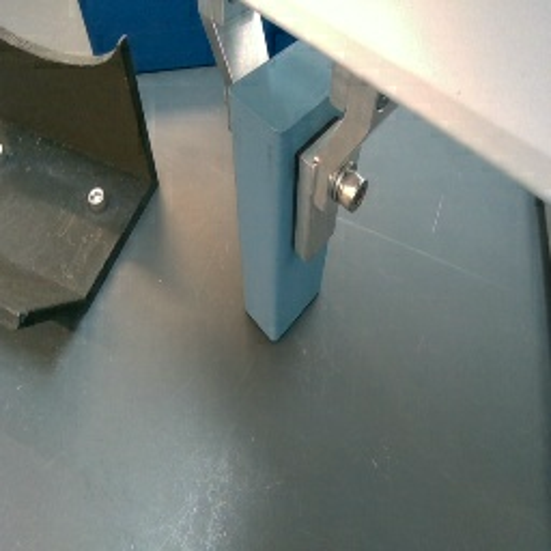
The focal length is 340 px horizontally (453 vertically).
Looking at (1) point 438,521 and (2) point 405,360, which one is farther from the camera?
(2) point 405,360

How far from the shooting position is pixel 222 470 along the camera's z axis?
155 mm

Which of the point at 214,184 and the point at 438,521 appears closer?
the point at 438,521

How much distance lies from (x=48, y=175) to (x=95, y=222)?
0.05 metres

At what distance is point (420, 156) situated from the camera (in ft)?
0.83

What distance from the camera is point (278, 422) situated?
0.542ft

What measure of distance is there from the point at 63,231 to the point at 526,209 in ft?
1.01

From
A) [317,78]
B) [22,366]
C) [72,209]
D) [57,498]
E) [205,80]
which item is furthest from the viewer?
[205,80]

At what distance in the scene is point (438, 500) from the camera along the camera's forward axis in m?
0.15

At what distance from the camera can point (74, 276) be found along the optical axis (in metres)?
0.18

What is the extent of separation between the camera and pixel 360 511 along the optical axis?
15.1 centimetres

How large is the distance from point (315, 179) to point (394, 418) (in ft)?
0.35

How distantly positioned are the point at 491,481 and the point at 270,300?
125 mm

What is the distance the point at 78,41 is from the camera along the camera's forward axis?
287 mm

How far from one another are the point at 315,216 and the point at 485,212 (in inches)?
6.64

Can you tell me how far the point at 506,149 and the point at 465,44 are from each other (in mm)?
17

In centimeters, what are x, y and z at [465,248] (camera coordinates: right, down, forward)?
(12.9, -1.3, 21.8)

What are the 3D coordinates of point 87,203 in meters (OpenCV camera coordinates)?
(-0.112, -0.033, 0.205)

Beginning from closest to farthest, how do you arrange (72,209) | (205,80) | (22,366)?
1. (22,366)
2. (72,209)
3. (205,80)

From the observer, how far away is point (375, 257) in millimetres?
211

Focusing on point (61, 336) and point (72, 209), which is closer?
point (61, 336)

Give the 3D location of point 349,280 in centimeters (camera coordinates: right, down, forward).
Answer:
(4.8, 0.2, 20.2)

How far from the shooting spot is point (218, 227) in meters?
0.21
